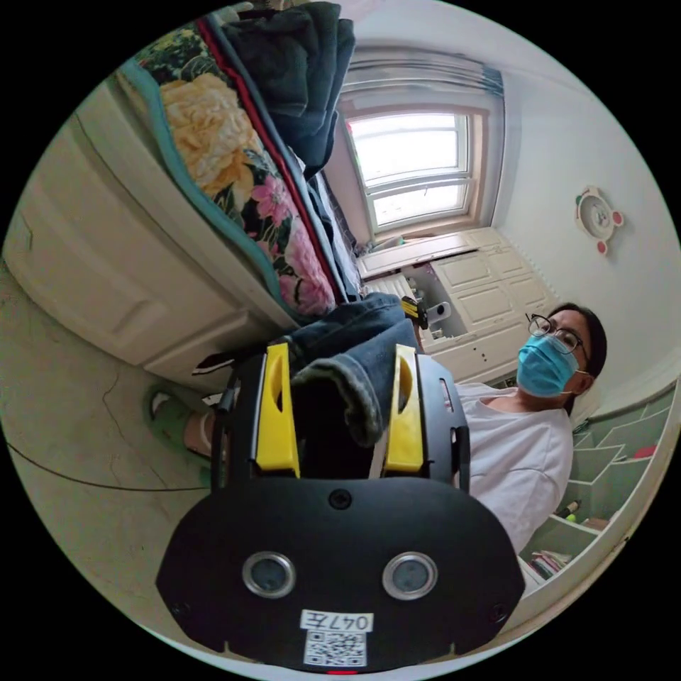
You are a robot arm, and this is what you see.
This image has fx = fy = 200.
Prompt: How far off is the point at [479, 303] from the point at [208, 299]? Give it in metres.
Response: Around 2.74 meters

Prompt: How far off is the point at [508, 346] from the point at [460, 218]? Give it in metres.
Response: Around 2.44 meters

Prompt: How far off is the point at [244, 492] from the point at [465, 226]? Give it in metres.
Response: Around 4.11 meters

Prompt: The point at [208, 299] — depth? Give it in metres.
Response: Around 0.26 meters

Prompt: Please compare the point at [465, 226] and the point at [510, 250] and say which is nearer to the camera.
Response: The point at [510, 250]

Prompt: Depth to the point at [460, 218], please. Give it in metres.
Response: Around 2.74 meters

